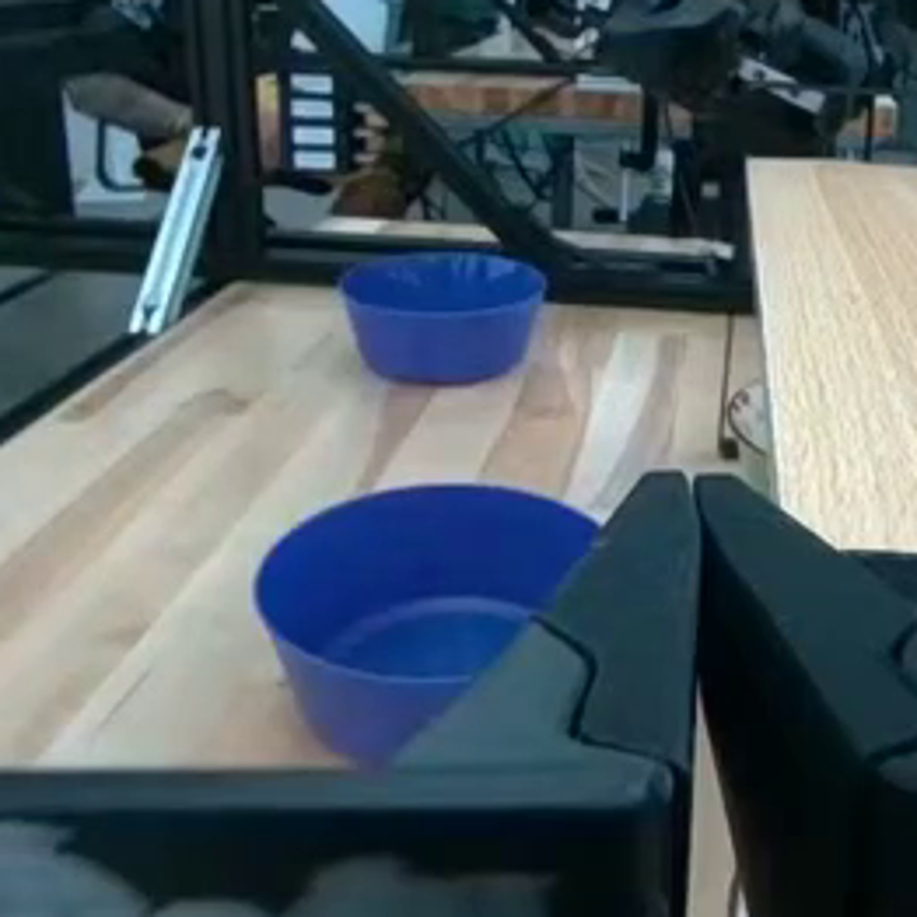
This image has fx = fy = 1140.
What's the distance from my viewpoint to the deep blue mini bowl at pixel column 453, row 348 in centimeters? Digits only.
Answer: 62
Tell me if the deep blue mini bowl at pixel column 453, row 348 would slide into a 6cm opening without touching the sides.
Answer: no
